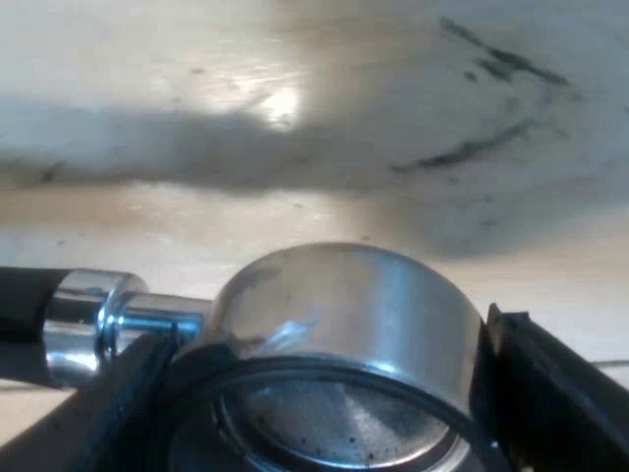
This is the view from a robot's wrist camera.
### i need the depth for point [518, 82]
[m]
0.14 meters, roughly.

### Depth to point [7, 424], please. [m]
Around 0.24 meters.

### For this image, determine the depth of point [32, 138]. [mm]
174 millimeters, roughly.

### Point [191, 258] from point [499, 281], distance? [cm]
Approximately 9 centimeters.

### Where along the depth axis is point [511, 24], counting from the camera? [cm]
Approximately 14 centimeters.

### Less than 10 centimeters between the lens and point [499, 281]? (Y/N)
N

